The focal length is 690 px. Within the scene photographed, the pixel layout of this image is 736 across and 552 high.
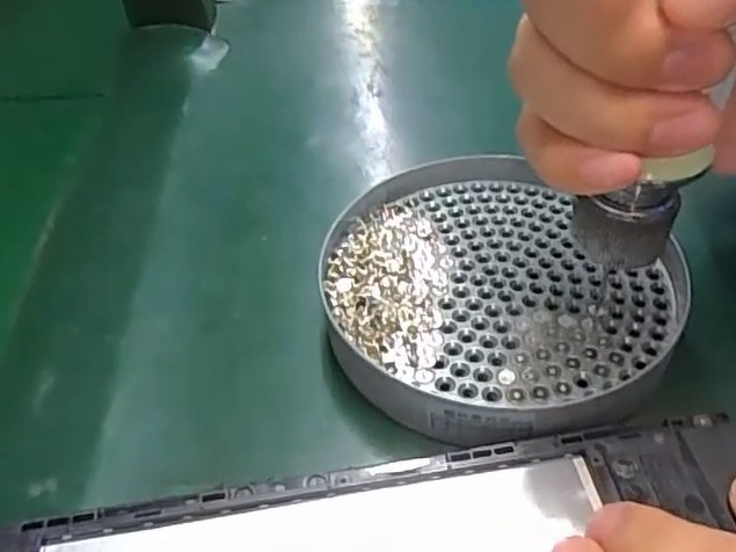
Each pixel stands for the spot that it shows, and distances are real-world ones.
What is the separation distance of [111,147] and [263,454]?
181 mm

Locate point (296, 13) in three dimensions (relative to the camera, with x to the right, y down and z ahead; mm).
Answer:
(-41, -151, 401)

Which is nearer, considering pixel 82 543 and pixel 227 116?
pixel 82 543

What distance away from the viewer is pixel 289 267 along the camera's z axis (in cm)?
25.2

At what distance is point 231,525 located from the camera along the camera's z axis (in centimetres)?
16.7

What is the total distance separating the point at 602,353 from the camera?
0.200 m

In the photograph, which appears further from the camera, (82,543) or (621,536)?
(82,543)

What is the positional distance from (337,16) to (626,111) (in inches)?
11.50

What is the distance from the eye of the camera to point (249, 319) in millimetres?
236

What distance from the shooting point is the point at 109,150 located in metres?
0.315

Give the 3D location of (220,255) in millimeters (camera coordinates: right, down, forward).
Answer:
(-54, -7, 258)

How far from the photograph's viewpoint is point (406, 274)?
8.91 inches

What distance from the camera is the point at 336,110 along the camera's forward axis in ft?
1.073

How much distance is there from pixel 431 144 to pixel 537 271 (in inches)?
3.90

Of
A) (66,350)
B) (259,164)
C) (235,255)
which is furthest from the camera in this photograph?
(259,164)

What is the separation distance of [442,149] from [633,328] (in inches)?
5.03

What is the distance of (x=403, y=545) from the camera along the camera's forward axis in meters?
0.165

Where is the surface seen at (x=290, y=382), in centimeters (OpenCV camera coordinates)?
(-2.4, 3.3, 21.7)

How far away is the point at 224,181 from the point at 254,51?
0.392 feet

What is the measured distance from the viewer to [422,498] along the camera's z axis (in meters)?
0.172

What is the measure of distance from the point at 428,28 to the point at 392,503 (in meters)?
0.292

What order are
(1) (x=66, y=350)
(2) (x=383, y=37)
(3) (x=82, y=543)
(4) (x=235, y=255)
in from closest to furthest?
1. (3) (x=82, y=543)
2. (1) (x=66, y=350)
3. (4) (x=235, y=255)
4. (2) (x=383, y=37)

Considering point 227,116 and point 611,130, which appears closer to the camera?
point 611,130
